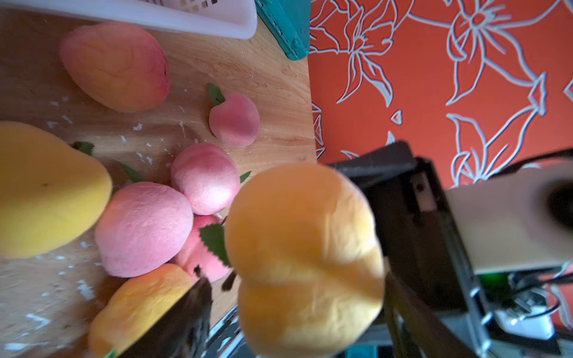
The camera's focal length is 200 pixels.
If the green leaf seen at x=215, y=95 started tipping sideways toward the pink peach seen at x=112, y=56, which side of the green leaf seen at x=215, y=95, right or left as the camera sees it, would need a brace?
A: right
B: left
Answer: B
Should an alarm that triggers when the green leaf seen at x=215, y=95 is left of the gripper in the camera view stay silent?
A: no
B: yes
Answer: A
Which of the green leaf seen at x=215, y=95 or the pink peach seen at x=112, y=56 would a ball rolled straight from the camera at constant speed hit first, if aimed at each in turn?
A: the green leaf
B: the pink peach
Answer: B
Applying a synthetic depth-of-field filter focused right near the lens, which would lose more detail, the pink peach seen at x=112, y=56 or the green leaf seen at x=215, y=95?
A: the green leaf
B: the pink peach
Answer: A
